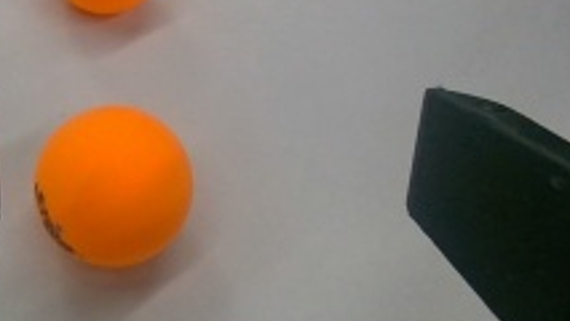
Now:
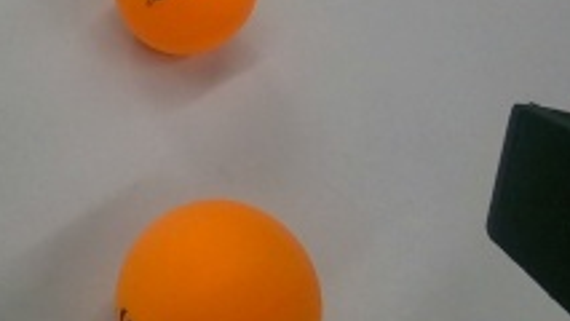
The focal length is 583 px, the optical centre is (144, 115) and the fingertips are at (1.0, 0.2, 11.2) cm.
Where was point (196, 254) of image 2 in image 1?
[91, 138]
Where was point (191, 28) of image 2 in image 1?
out of view
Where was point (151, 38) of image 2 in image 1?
out of view
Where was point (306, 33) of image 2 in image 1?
out of view
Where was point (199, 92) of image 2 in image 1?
[121, 44]
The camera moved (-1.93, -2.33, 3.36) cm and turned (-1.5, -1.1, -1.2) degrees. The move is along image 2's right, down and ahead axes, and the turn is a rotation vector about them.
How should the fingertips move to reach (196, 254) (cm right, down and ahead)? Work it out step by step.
Match in image 1: (91, 138)
Lens distortion: small
Without the rotation = (91, 138) rotated by (1.5, 1.1, 1.2) degrees = (102, 122)
Disparity in y = 122 - 254 = -132 px
Pixels from centre = 122 - 115 = 7 px
Depth = (focal length * move down - pixels from centre * move ahead) / disparity = (583 * (-2.33) - 7 * 3.36) / (-132) = (-1358.39 - 23.52) / (-132) = -1381.91 / (-132) = 10.5 cm
Right of the camera = (x - centre x) * depth / focal length = (196 - 144) * 10.5 / 583 = 0.9 cm
Down from the camera = (y - centre y) * depth / focal length = (254 - 115) * 10.5 / 583 = 2.5 cm
Offset = (right, down, depth) - fingertips = (0.9, 2.5, 10.5) - (1.0, 0.2, 11.2) = (-0.1, 2.3, -0.7) cm
Between the fingers? no
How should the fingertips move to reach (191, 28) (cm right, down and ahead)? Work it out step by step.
Match in image 1: out of view, so can't triangulate
Estimated depth: about 15.0 cm
Right of the camera = (x - centre x) * depth / focal length = (191 - 144) * 15.0 / 583 = 1.2 cm
Down from the camera = (y - centre y) * depth / focal length = (28 - 115) * 15.0 / 583 = -2.2 cm
Offset = (right, down, depth) - fingertips = (1.2, -2.2, 15.0) - (1.0, 0.2, 11.2) = (0.2, -2.4, 3.8) cm
Between the fingers? no
